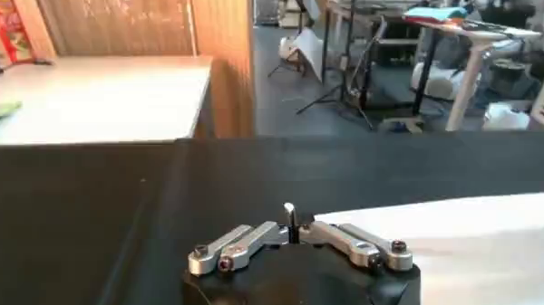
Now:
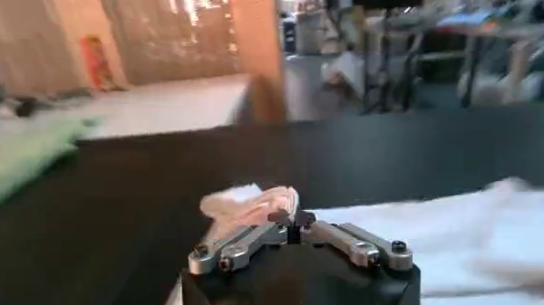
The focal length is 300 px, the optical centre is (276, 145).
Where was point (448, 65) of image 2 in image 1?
[403, 52]
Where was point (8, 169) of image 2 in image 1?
out of view
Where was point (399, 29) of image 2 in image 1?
[364, 13]
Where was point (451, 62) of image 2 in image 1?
[406, 49]
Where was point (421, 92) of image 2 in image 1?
[376, 77]
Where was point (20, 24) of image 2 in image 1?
out of view
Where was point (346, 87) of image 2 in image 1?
[304, 65]
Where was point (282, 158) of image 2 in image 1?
[266, 198]
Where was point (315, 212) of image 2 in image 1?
hidden
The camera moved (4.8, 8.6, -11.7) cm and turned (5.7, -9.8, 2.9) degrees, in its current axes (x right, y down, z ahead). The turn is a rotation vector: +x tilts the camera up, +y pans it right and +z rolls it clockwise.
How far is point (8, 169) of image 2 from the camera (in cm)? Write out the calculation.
In image 1: out of view, so can't triangulate
Depth by eye ~ 54.9 cm
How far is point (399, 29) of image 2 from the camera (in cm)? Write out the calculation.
In image 1: (364, 13)
Lens distortion: small
Corrected for the turn = (364, 13) rotated by (-5.7, 9.8, -2.9) degrees = (412, 34)
Disparity in x = 412 - 399 = 13 px
Pixels from centre = 412 - 276 = 136 px
Depth = (focal length * move right - pixels from centre * move ahead) / disparity = (300 * 4.8 - 136 * (-11.7)) / 13 = (1440 - (-1591.2)) / 13 = 3031.2 / 13 = 233.2 cm
